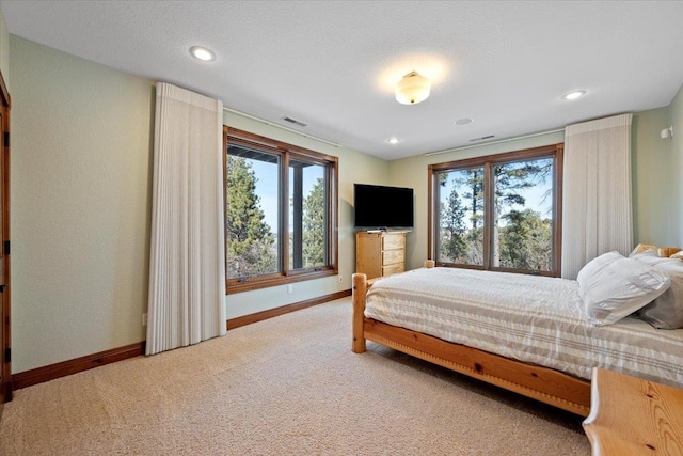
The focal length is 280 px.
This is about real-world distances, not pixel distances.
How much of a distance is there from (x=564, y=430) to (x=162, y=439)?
2.32 meters

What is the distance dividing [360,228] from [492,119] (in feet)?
8.35

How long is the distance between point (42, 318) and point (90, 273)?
0.41 meters

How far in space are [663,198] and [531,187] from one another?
1.30 metres

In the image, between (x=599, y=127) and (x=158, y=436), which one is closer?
(x=158, y=436)

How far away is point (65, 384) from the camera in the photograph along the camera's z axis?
81.3 inches

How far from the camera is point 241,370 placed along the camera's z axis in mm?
2320

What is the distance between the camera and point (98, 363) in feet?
7.66

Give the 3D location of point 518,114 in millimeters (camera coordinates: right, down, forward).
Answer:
(2103, -1347, 3289)

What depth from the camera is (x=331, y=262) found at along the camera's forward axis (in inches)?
180

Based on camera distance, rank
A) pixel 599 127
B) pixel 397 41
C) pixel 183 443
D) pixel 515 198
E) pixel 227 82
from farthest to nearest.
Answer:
1. pixel 515 198
2. pixel 599 127
3. pixel 227 82
4. pixel 397 41
5. pixel 183 443

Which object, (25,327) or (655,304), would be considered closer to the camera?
(655,304)

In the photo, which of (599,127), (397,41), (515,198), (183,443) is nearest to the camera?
(183,443)

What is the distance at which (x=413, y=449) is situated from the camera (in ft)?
4.91

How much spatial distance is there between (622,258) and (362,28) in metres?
2.50

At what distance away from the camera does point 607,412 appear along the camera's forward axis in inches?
35.4

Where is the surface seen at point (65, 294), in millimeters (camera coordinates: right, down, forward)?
(-2190, 525, 2193)

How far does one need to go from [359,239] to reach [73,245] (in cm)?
361

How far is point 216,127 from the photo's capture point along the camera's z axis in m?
2.98

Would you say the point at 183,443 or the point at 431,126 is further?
the point at 431,126

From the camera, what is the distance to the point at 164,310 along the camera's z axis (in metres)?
2.62

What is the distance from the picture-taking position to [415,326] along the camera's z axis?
2.28 meters

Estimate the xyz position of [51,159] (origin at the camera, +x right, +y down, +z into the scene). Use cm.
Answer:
(-224, -53, 214)
